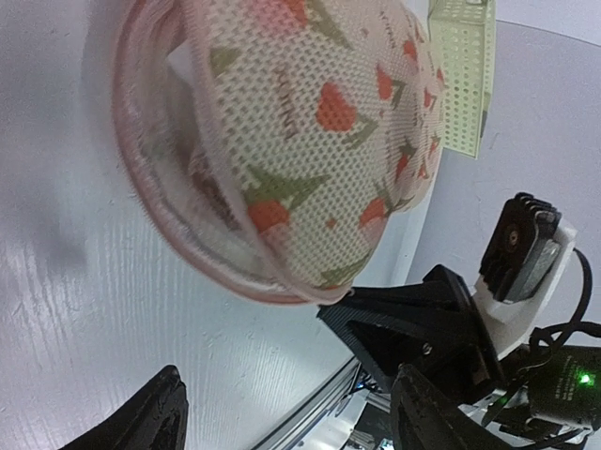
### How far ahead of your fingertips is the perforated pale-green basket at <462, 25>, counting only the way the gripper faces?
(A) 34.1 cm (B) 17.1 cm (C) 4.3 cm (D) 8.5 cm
A

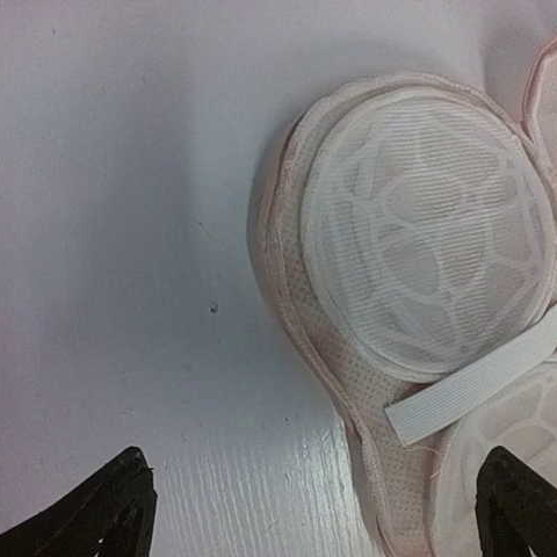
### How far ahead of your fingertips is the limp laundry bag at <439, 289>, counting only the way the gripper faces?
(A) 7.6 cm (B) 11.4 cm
B

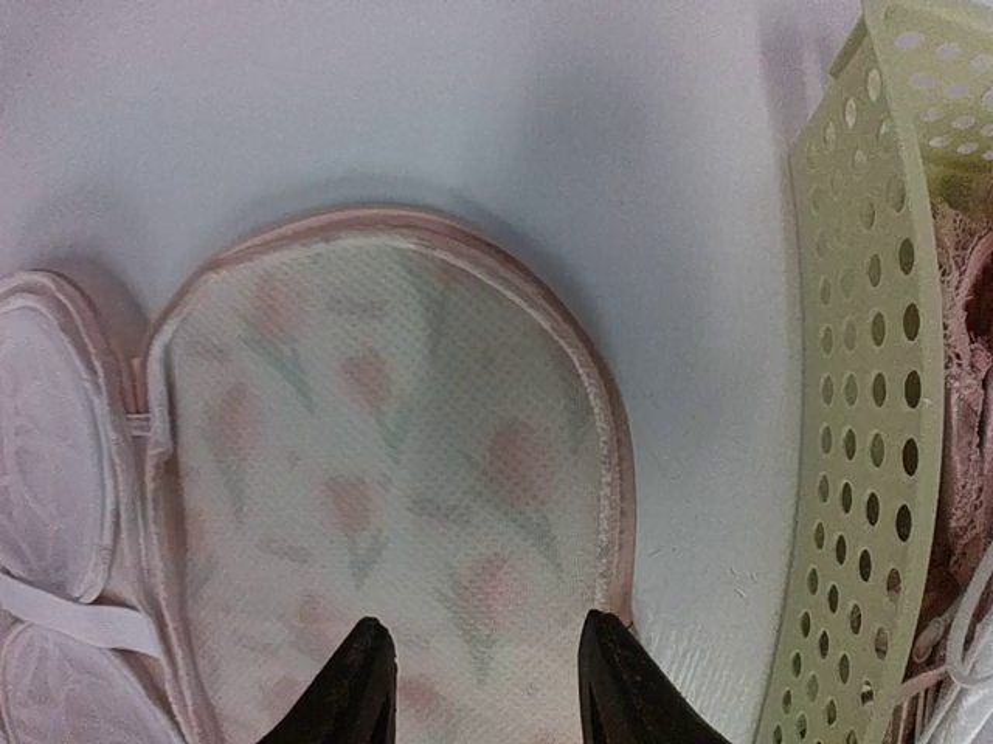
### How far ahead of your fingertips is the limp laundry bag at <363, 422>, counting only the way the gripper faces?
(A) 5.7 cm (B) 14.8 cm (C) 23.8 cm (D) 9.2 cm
D

